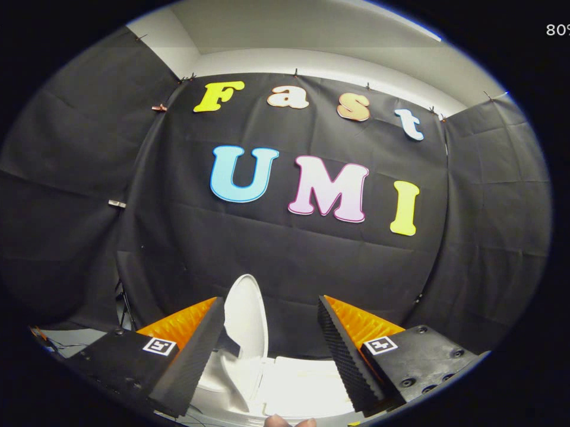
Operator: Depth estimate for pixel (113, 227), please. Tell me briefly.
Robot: The z-distance from the camera to pixel (113, 227) is 75.2 cm.
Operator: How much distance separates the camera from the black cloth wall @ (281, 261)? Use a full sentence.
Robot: The photo places the black cloth wall @ (281, 261) at a depth of 88.9 cm.
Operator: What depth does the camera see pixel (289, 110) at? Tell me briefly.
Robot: In camera coordinates, pixel (289, 110) has a depth of 95.5 cm.
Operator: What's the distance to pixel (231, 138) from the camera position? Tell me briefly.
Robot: Looking through the camera, pixel (231, 138) is about 94.0 cm away.
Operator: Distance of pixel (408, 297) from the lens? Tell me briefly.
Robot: The photo places pixel (408, 297) at a depth of 83.8 cm.
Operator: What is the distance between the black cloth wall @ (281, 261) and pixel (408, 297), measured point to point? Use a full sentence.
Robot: The vector from the black cloth wall @ (281, 261) to pixel (408, 297) has a length of 81.0 cm.
